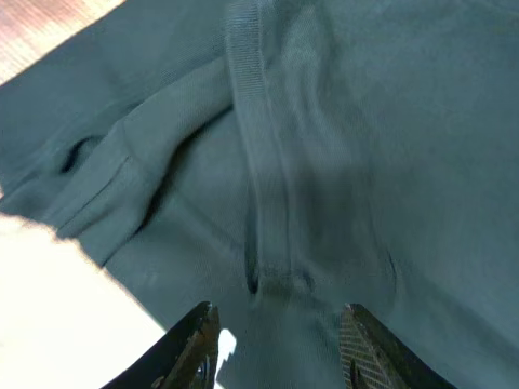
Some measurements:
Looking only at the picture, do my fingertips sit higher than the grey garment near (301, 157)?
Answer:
no
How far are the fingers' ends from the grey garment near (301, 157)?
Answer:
approx. 3.9 inches
